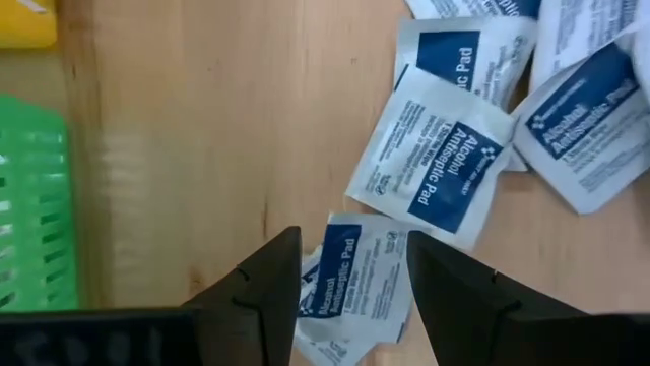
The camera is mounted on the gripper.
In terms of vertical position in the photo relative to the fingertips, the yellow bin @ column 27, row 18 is further up.
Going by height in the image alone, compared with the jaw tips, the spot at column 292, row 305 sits lower.
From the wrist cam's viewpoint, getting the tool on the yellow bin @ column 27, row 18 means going up.
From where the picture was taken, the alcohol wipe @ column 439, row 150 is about 11.5 cm away.
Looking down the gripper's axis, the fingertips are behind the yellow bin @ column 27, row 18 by 2.5 cm.
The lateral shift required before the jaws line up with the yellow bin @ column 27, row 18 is 11.1 cm to the left.
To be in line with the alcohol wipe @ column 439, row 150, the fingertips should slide 2.9 cm to the right.
